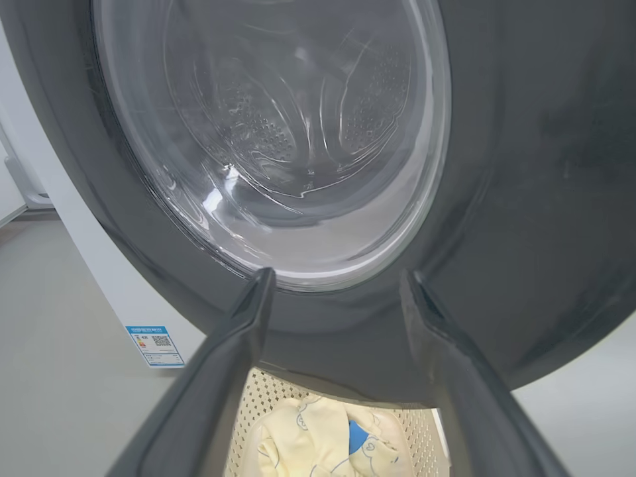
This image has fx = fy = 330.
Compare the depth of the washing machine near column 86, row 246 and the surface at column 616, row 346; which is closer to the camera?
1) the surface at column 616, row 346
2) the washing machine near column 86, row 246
2
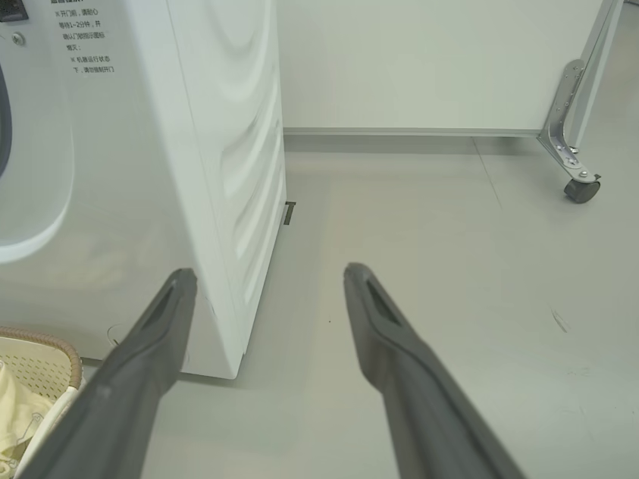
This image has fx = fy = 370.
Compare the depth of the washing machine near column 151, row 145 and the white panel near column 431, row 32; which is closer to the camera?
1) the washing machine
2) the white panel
1
